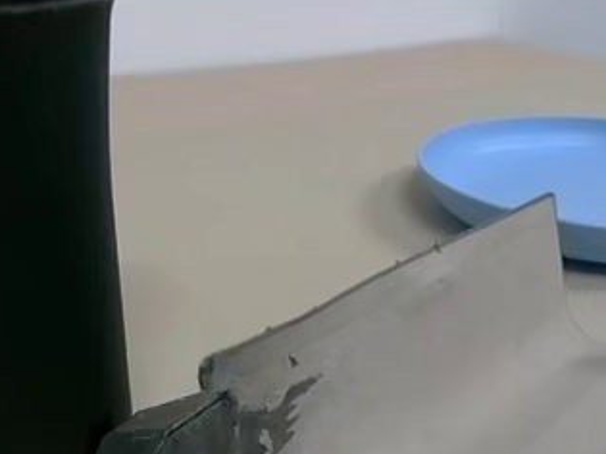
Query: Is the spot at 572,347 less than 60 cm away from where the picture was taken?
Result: Yes.
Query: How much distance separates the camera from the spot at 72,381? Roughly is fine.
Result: 18 cm.
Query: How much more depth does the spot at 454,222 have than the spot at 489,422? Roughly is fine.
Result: 16 cm.
